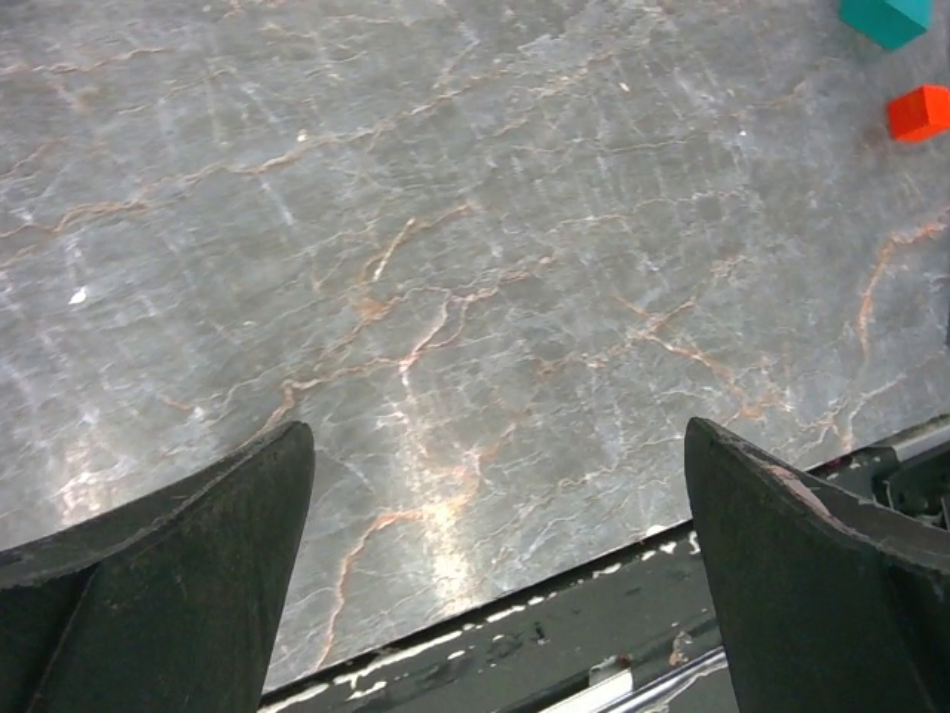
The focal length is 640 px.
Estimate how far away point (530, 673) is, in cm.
28.1
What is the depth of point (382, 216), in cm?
27.8
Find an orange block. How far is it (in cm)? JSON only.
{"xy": [921, 115], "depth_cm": 39.8}
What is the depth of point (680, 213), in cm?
34.0
